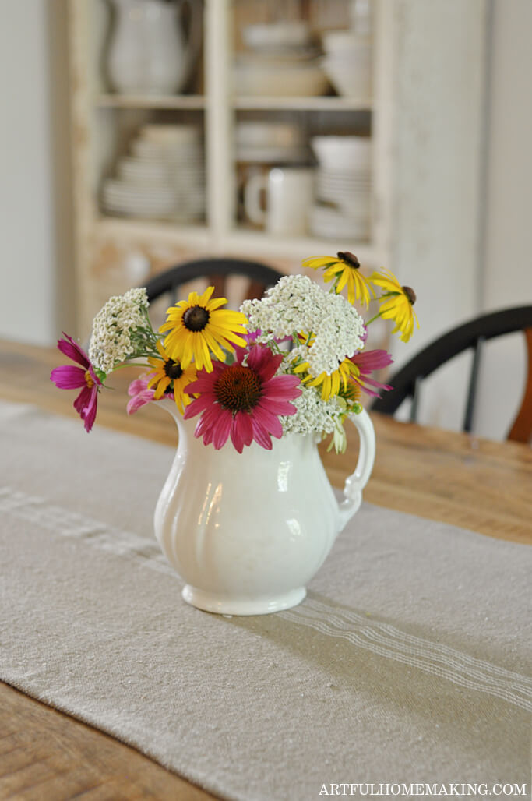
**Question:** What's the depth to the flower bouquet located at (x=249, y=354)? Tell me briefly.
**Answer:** The flower bouquet located at (x=249, y=354) sits about 138 centimetres away.

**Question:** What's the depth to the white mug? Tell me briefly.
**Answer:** The white mug sits about 274 centimetres away.

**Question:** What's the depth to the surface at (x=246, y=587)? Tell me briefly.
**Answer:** The surface at (x=246, y=587) sits about 144 centimetres away.

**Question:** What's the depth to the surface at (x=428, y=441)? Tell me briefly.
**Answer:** The surface at (x=428, y=441) sits about 181 centimetres away.

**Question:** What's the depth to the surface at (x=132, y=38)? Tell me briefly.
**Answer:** The surface at (x=132, y=38) sits about 293 centimetres away.

